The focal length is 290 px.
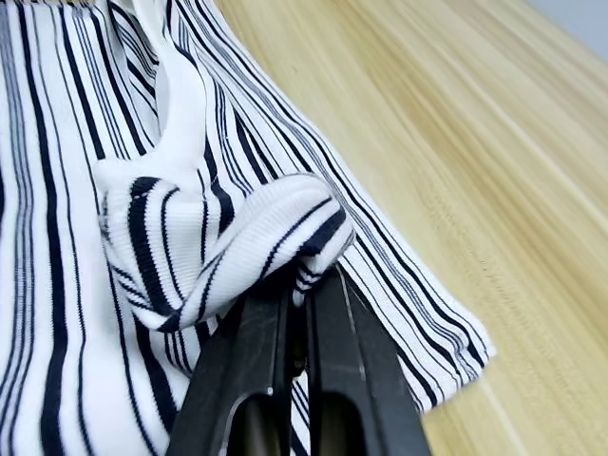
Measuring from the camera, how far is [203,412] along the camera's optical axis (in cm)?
5.3

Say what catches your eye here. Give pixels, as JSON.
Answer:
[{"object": "T-shirt", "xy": [114, 170]}]

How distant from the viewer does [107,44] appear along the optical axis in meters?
0.18

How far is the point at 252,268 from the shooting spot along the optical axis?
65 millimetres

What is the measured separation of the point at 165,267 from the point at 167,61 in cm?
17.3

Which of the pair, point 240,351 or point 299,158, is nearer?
point 240,351

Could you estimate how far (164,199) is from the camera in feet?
0.23

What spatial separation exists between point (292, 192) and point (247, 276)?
2.2 centimetres

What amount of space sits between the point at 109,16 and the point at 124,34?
0.02 metres

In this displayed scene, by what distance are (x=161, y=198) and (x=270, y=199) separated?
0.03 m

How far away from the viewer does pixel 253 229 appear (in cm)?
6.3

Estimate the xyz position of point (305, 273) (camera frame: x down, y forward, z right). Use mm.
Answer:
(7, 67, 0)

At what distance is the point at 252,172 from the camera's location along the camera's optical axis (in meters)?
0.16

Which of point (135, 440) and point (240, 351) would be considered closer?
point (240, 351)

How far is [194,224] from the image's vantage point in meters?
0.07

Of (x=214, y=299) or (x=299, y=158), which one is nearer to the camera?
(x=214, y=299)

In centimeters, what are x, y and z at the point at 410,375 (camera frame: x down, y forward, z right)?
(5.5, 12.2, 4.5)

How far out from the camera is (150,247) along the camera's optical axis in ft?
0.22
